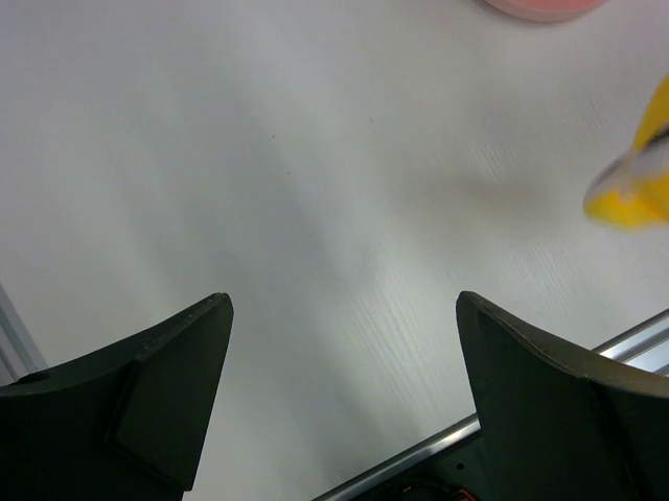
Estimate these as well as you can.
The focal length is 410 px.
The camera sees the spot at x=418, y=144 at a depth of 354 mm.
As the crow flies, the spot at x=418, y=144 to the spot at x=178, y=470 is 312 mm.
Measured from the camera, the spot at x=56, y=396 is 60 mm away.
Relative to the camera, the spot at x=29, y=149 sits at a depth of 343 mm.
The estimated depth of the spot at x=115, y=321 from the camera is 350 mm.
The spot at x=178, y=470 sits 102 mm from the camera.
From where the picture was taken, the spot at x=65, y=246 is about 347 mm away.
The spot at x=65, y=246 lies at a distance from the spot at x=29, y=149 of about 87 mm.
